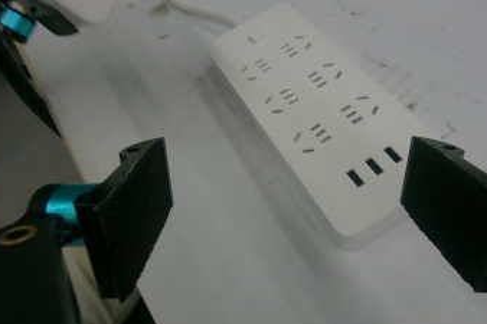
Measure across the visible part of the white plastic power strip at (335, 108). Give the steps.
Physical span ≈ 8.5 cm
Edges: (277, 150), (374, 82)
Span in pixels = √((374 − 277)² + (150 − 82)²) = 118 px
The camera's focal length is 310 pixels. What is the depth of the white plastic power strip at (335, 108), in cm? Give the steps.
Depth = focal length × physical span ÷ span in pixels = 310 × 8.5 ÷ 118 = 22.3 cm
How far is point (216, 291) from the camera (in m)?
0.209
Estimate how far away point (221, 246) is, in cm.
22.3
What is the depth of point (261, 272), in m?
0.208
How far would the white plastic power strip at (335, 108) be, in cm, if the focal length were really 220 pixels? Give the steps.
Depth = focal length × physical span ÷ span in pixels = 220 × 8.5 ÷ 118 = 15.8 cm
